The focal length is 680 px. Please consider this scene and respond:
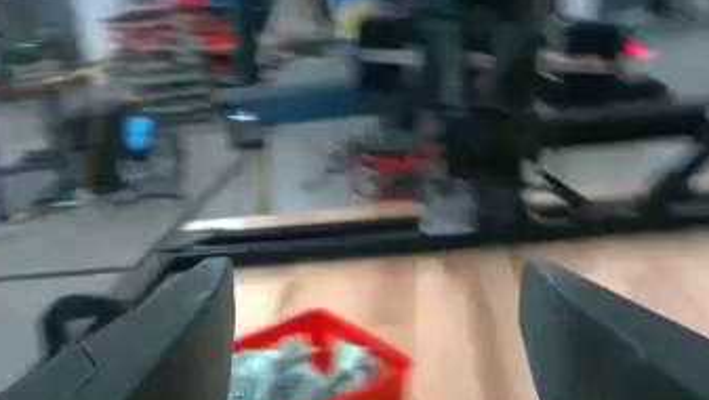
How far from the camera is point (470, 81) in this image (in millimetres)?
519

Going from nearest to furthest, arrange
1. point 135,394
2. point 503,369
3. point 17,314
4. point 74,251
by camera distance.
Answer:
point 135,394 → point 503,369 → point 17,314 → point 74,251

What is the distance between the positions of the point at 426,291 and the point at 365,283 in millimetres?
66

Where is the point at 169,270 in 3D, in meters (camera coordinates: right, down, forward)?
(-0.201, 0.076, 0.733)

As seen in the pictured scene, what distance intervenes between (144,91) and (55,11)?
734 millimetres

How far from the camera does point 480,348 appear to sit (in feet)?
1.712

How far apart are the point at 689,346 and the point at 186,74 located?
3984mm

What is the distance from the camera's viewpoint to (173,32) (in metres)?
3.791

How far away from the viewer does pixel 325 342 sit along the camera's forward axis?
479mm

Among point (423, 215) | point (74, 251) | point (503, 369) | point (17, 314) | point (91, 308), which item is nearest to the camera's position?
point (503, 369)

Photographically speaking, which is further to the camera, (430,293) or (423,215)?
(423,215)

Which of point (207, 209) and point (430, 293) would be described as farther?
point (207, 209)

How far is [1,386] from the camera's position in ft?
7.439

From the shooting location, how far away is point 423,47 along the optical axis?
19.84 inches

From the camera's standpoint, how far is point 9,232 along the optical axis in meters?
3.858

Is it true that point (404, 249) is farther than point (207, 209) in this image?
No

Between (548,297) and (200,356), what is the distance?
0.048 m

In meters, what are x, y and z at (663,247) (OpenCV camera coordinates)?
(0.285, 0.043, 0.647)

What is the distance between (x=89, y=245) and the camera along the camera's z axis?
3.498m

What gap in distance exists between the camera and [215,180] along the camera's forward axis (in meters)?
4.030

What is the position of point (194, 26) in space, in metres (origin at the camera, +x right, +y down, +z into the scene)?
(-0.909, -0.984, 3.780)

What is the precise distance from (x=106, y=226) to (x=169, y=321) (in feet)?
12.987

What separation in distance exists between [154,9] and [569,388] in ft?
13.149
